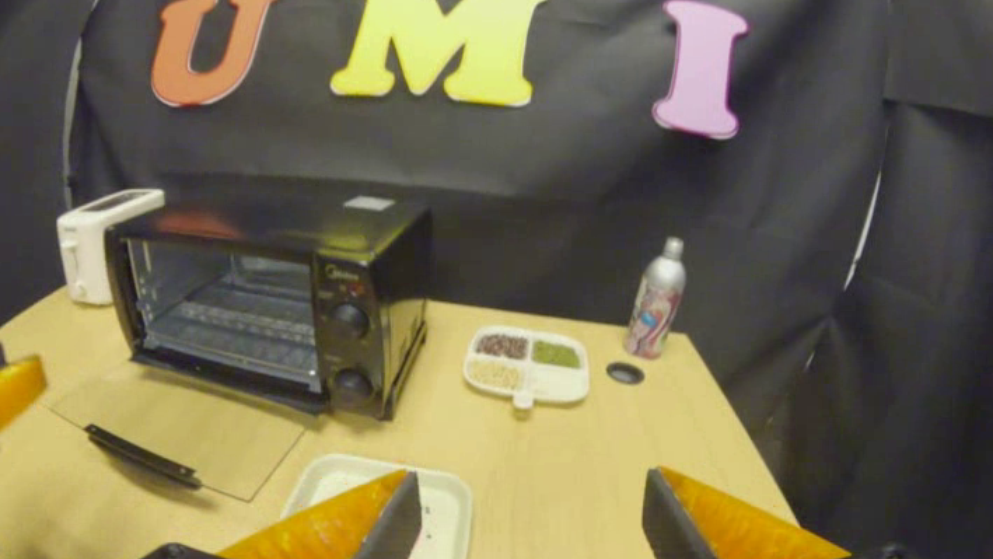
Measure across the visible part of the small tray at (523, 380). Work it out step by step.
Actual size ≈ 16.3 cm
Edges: (465, 359), (589, 379)
Size in the image = √((589 − 465)² + (379 − 359)²) = 126 px
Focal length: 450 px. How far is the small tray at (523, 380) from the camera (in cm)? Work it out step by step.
Distance from the camera = focal length × actual size ÷ size in the image = 450 × 16.3 ÷ 126 = 58.2 cm
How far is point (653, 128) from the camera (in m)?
0.694
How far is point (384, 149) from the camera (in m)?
0.711
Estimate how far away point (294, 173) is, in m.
0.711
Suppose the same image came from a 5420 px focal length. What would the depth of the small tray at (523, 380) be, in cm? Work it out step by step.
Distance from the camera = focal length × actual size ÷ size in the image = 5420 × 16.3 ÷ 126 = 701.2 cm
